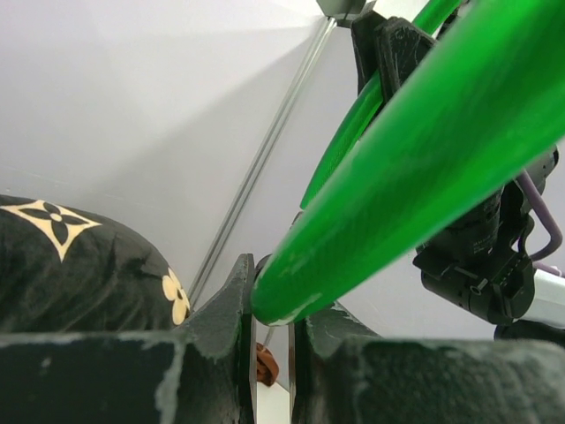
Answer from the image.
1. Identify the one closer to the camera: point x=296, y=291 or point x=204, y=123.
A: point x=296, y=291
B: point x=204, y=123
A: point x=296, y=291
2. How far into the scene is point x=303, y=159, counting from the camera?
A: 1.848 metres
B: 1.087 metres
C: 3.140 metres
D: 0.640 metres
B: 1.087 metres
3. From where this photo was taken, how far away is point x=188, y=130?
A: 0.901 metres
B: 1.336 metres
A: 0.901 metres
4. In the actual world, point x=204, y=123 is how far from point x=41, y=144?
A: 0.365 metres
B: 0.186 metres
A: 0.365 metres
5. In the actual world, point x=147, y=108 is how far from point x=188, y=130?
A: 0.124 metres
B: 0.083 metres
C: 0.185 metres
A: 0.124 metres
